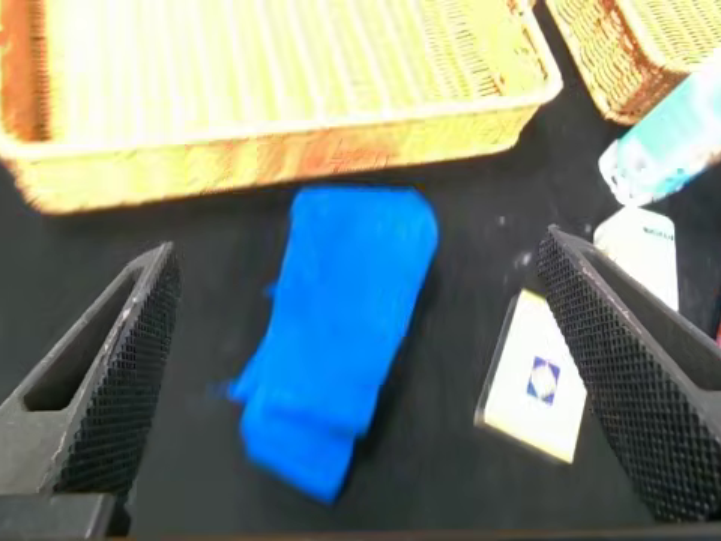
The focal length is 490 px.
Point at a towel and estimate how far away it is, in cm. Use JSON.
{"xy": [337, 338], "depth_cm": 28.2}
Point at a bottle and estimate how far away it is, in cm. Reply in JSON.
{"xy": [705, 111], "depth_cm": 32.7}
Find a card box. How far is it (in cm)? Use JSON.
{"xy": [538, 394], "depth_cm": 31.2}
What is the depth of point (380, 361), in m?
0.282
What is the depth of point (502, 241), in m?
0.374
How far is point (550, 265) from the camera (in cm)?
11.6
